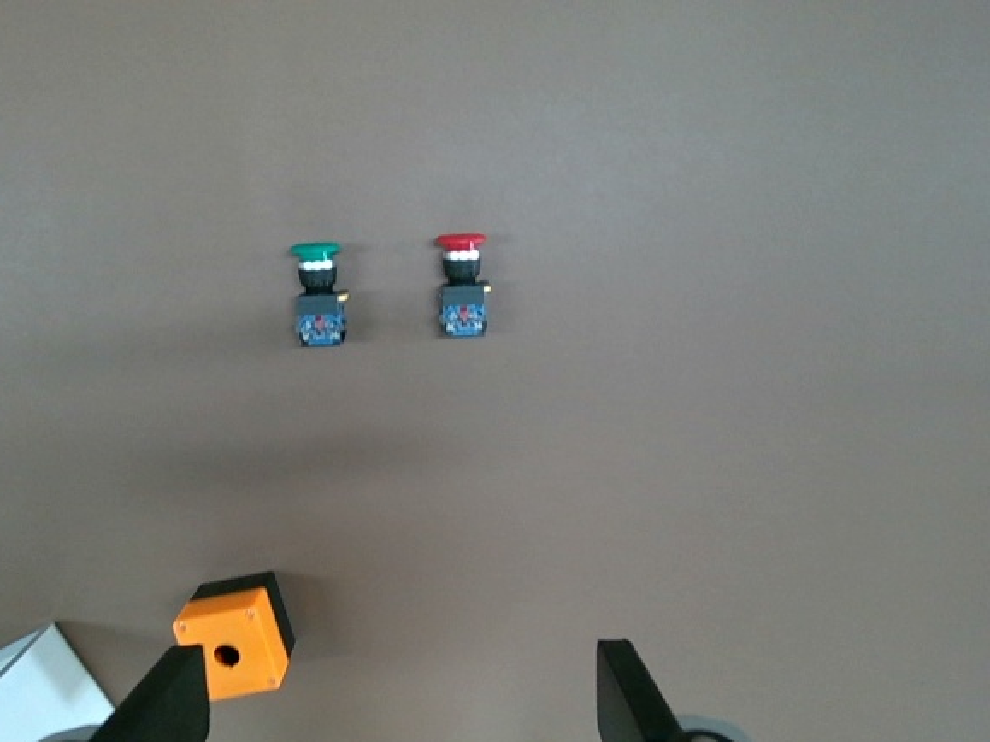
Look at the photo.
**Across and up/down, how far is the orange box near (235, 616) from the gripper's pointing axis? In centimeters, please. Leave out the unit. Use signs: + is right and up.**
-16.1, -15.2

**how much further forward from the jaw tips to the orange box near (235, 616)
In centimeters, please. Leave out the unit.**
36.7

